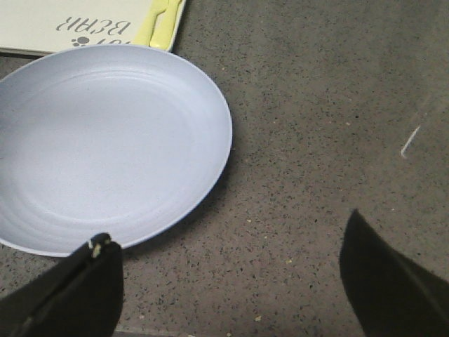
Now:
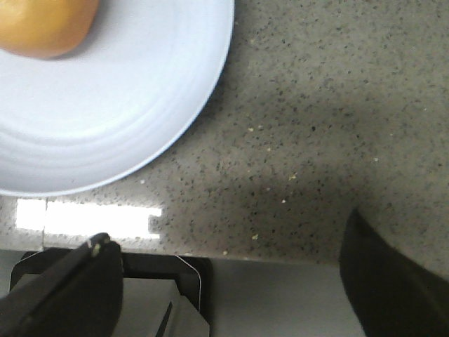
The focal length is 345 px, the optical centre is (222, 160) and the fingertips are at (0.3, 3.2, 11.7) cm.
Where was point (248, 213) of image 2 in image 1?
[250, 294]
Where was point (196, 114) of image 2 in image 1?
[201, 198]
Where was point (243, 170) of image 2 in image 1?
[244, 254]
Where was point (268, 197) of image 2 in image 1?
[268, 280]
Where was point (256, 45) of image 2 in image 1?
[249, 163]
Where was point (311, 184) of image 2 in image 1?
[306, 268]
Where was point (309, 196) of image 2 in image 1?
[306, 280]
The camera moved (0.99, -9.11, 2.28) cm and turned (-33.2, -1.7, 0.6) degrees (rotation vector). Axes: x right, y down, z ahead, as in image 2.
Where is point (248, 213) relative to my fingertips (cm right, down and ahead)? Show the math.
Match in image 1: (250, 294)
Lens distortion: small
Without the rotation = (250, 294) rotated by (33.2, 1.7, -0.6) degrees = (259, 87)
Disparity in y = 87 − 213 = -126 px
Pixels from centre = 87 − 160 = -73 px
Depth = (focal length × move down − pixels from centre × move ahead) / disparity = (345 × (-9.11) − (-73) × 2.28) / (-126) = (-3142.95 − (-166.44)) / (-126) = -2976.51 / (-126) = 23.6 cm
Right of the camera = (x − centre x) × depth / focal length = (248 − 222) × 23.6 / 345 = 1.8 cm
Down from the camera = (y − centre y) × depth / focal length = (213 − 160) × 23.6 / 345 = 3.6 cm
Offset = (right, down, depth) − fingertips = (1.8, 3.6, 23.6) − (0.3, 3.2, 11.7) = (1.5, 0.4, 11.9) cm
If I closed now, would that point be between the fingertips? no
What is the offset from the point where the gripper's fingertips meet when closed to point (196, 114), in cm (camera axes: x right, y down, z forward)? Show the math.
Match in image 1: (201, 198)
Lens distortion: small
Without the rotation = (201, 198) rotated by (33.2, 1.7, -0.6) degrees = (209, -15)
Disparity in y = -15 − 114 = -129 px
Pixels from centre = -15 − 160 = -175 px
Depth = (focal length × move down − pixels from centre × move ahead) / disparity = (345 × (-9.11) − (-175) × 2.28) / (-129) = (-3142.95 − (-399)) / (-129) = -2743.95 / (-129) = 21.3 cm
Right of the camera = (x − centre x) × depth / focal length = (196 − 222) × 21.3 / 345 = -1.6 cm
Down from the camera = (y − centre y) × depth / focal length = (114 − 160) × 21.3 / 345 = -2.8 cm
Offset = (right, down, depth) − fingertips = (-1.6, -2.8, 21.3) − (0.3, 3.2, 11.7) = (-1.9, -6.0, 9.6) cm
If I closed now, would that point be between the fingertips? no
